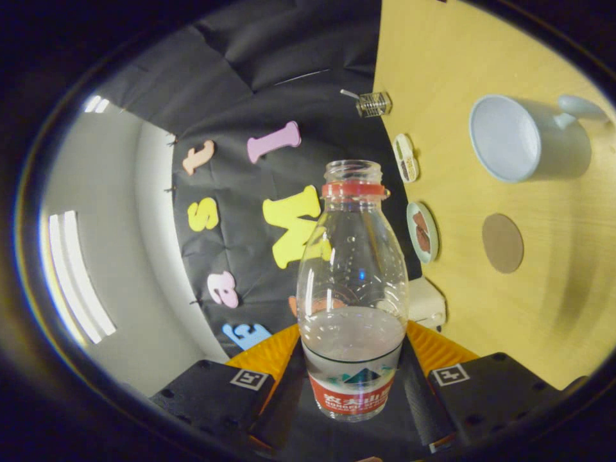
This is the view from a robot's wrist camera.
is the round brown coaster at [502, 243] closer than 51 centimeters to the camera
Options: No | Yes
Yes

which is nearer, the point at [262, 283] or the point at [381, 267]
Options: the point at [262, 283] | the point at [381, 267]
the point at [381, 267]

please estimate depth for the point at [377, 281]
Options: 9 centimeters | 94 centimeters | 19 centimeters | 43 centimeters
9 centimeters

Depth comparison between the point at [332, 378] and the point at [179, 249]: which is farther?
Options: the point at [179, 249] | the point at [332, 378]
the point at [179, 249]

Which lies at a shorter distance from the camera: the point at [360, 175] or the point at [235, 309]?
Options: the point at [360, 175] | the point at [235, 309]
the point at [360, 175]

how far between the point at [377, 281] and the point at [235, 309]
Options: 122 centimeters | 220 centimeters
122 centimeters

